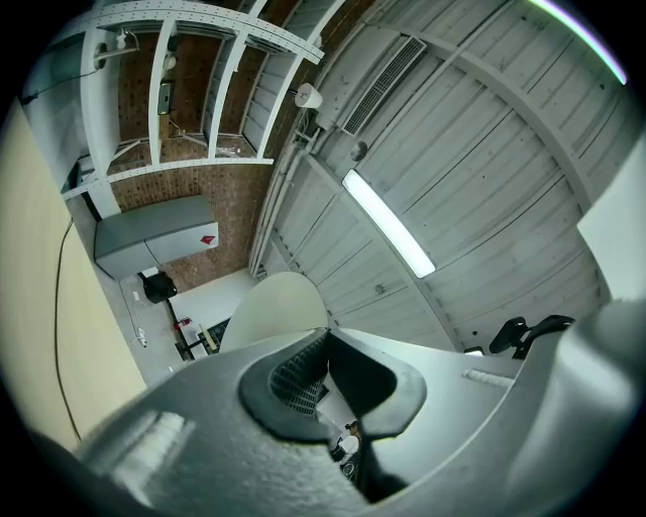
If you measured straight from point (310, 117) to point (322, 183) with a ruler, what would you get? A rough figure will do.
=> Roughly 90 centimetres in a straight line.
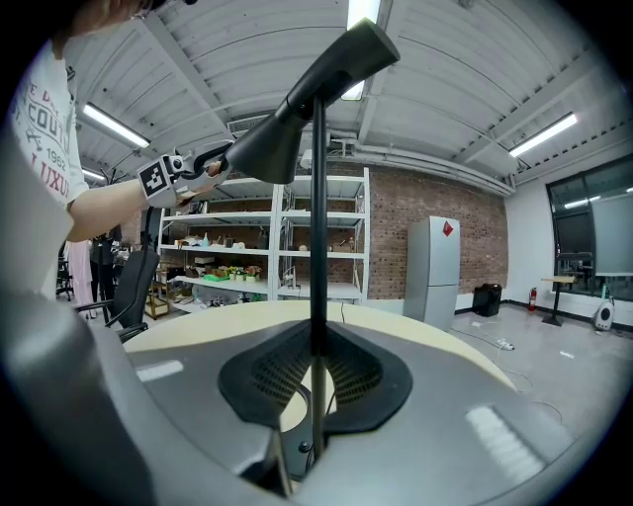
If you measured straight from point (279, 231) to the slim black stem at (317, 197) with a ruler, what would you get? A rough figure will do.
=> Roughly 150 centimetres in a straight line.
